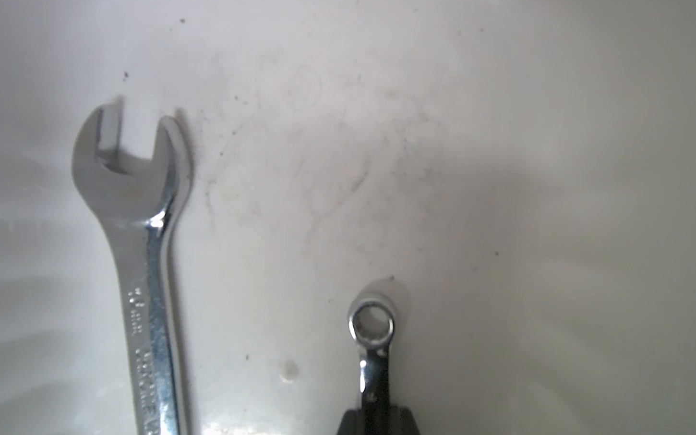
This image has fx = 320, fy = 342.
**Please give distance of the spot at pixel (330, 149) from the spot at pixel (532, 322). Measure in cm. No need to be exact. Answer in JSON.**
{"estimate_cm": 7}

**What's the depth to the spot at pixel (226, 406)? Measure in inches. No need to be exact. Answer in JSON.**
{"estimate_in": 4}

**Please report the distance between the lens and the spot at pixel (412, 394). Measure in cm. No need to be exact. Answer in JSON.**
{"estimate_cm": 9}

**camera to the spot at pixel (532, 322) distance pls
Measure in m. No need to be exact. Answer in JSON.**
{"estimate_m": 0.08}

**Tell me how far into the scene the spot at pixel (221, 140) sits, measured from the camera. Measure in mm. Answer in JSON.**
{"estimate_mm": 96}

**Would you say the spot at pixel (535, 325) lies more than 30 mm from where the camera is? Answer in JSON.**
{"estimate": true}

